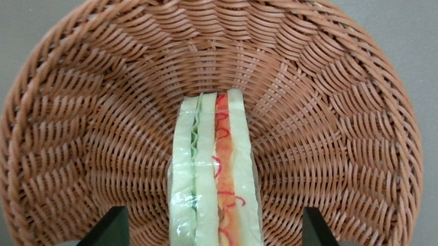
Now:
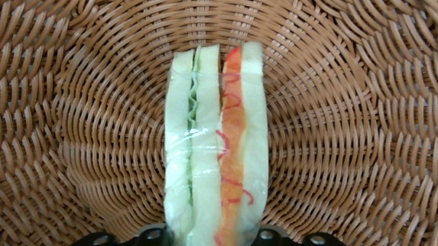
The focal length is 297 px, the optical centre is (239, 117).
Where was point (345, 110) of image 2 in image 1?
[321, 147]
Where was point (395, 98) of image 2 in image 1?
[359, 138]
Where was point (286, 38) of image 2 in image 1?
[275, 92]
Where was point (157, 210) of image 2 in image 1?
[168, 228]
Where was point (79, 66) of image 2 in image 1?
[109, 111]
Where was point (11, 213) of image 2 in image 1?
[49, 231]
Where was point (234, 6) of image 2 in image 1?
[235, 67]
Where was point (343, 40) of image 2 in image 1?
[319, 94]
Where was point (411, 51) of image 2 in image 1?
[368, 106]
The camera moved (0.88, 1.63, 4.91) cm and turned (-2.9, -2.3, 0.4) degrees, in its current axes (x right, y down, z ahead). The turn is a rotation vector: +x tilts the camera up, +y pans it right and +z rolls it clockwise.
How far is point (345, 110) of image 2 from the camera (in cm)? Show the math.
Match in image 1: (321, 147)
Lens distortion: small
Corrected for the turn = (321, 147) rotated by (2.9, 2.3, -0.4) degrees = (334, 132)
Disparity in y = 132 - 110 = 22 px
Pixels from centre = 132 - 117 = 15 px
Depth = (focal length * move down - pixels from centre * move ahead) / disparity = (297 * 1.63 - 15 * 4.91) / 22 = (484.11 - 73.65) / 22 = 410.46 / 22 = 18.7 cm
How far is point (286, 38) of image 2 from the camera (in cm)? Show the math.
Match in image 1: (275, 92)
Lens distortion: small
Corrected for the turn = (275, 92) rotated by (2.9, 2.3, -0.4) degrees = (287, 76)
Disparity in y = 76 - 38 = 38 px
Pixels from centre = 76 - 117 = -41 px
Depth = (focal length * move down - pixels from centre * move ahead) / disparity = (297 * 1.63 - (-41) * 4.91) / 38 = (484.11 - (-201.31)) / 38 = 685.42 / 38 = 18.0 cm
